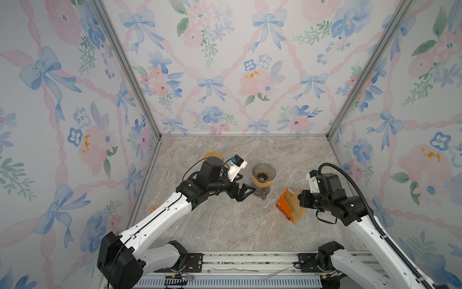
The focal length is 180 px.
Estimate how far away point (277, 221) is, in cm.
87.5
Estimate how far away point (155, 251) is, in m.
0.558
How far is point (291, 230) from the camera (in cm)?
84.6
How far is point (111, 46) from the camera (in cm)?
80.7
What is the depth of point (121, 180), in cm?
85.9
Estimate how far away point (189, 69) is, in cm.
94.0
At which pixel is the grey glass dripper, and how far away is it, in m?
(262, 171), 0.906 m
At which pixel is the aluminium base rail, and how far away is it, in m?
(227, 270), 0.742 m
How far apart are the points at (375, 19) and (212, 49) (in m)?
0.729
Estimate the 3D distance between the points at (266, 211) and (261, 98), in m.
0.647
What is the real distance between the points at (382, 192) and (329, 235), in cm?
32.0
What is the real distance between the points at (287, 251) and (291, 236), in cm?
6.8
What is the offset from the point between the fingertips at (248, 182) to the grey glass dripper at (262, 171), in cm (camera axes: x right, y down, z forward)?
8.7, -2.7, 17.9
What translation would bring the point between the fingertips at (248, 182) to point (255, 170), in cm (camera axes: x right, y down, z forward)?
4.4, -3.6, 14.5
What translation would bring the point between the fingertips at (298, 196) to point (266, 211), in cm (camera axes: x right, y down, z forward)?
-11.9, 10.5, 12.4
